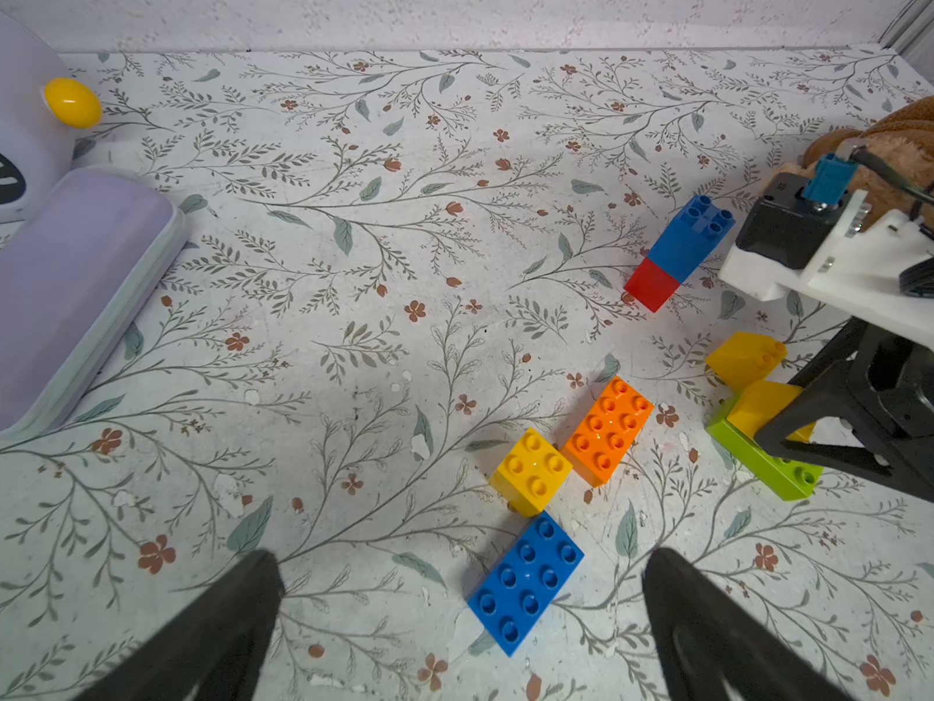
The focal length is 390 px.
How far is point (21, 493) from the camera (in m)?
0.23
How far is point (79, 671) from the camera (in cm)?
19.4
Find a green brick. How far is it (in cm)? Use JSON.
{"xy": [788, 478], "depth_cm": 24.3}
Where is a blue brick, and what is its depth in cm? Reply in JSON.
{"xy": [524, 582], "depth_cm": 21.0}
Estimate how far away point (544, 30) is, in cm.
47.2
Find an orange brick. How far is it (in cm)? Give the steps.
Location: (602, 439)
Opposite edges: (579, 473), (636, 392)
Span in pixels = sqrt((636 - 579)^2 + (473 - 392)^2) = 99 px
Actual span: about 6.3 cm
Depth = focal length * actual span / span in pixels = 390 * 6.3 / 99 = 24.8 cm
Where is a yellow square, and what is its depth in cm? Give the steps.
Location: (532, 473)
Opposite edges: (507, 455), (554, 494)
Span in pixels = sqrt((554 - 507)^2 + (494 - 455)^2) = 61 px
Actual span: about 3.1 cm
Depth = focal length * actual span / span in pixels = 390 * 3.1 / 61 = 19.8 cm
